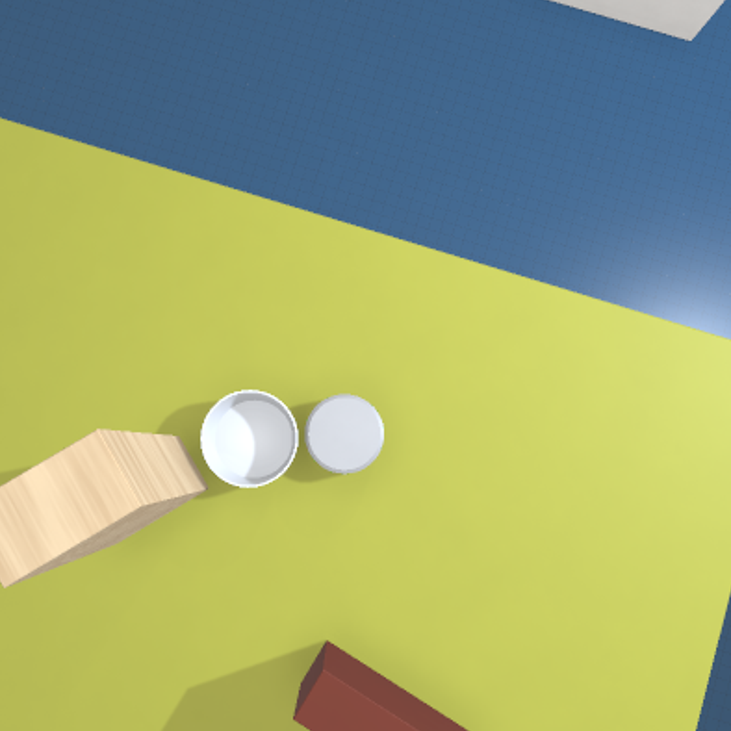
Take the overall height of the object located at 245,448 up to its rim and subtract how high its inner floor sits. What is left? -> 33 mm
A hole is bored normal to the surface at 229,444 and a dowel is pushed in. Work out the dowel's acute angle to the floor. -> 90 degrees
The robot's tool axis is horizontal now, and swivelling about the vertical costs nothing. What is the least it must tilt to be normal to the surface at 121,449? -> 0 degrees
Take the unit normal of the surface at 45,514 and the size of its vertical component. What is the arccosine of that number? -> 0 degrees
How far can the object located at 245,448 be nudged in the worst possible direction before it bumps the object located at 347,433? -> 7 mm
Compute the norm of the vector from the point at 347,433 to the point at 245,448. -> 117 mm
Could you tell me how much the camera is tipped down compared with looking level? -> 83 degrees
